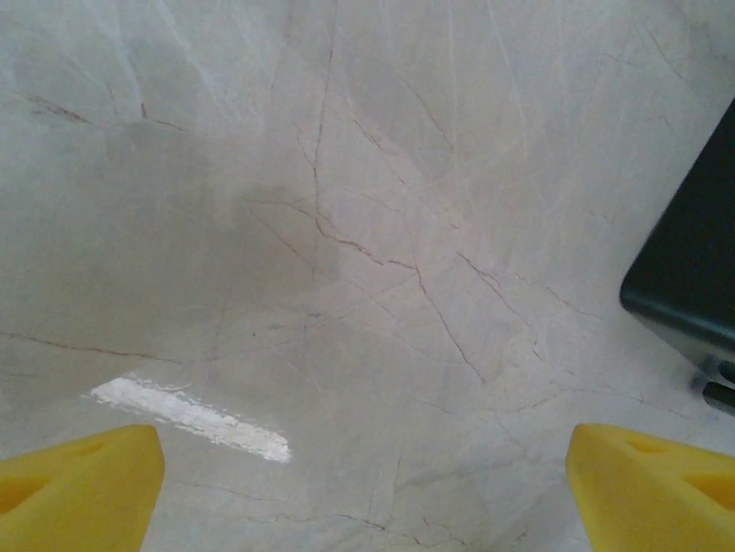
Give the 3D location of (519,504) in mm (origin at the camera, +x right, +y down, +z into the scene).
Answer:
(73, 105, 207)

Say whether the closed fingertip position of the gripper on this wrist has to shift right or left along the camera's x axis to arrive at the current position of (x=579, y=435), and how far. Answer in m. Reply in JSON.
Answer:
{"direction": "right", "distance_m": 0.043}

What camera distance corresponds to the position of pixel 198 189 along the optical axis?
10.3cm

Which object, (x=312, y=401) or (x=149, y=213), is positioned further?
(x=312, y=401)

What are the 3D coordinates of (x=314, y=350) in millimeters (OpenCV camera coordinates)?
(-14, 21, 131)

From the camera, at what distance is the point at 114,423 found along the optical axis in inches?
4.41

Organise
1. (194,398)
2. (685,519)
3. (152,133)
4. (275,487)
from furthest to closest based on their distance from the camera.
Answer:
(275,487) → (194,398) → (152,133) → (685,519)

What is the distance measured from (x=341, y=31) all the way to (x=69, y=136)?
0.208 ft

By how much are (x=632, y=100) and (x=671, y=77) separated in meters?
0.020

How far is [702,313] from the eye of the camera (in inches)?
6.36

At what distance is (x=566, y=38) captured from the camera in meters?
0.134

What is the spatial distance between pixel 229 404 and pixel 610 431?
0.304ft

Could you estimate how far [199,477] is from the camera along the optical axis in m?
0.128

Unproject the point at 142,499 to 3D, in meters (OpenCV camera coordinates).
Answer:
(-0.042, 0.043, 0.086)

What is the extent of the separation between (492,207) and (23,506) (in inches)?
5.16

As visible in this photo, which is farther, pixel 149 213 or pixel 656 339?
pixel 656 339

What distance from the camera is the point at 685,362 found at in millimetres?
232

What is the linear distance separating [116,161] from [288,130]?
0.038m

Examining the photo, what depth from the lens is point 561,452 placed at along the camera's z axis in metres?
0.208

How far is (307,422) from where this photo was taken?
13.8 centimetres

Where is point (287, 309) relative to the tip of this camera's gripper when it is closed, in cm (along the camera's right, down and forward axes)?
(-2.1, -2.6, 3.0)

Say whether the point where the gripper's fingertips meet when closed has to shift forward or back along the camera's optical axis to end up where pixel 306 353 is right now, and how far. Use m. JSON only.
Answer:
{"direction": "forward", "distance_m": 0.037}

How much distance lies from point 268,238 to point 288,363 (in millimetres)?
37

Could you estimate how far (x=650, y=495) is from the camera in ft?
0.223

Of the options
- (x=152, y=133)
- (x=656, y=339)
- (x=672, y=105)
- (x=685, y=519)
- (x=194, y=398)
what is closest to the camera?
(x=685, y=519)

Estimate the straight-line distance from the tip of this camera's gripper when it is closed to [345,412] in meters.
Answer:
0.051

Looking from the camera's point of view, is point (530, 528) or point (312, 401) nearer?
point (312, 401)
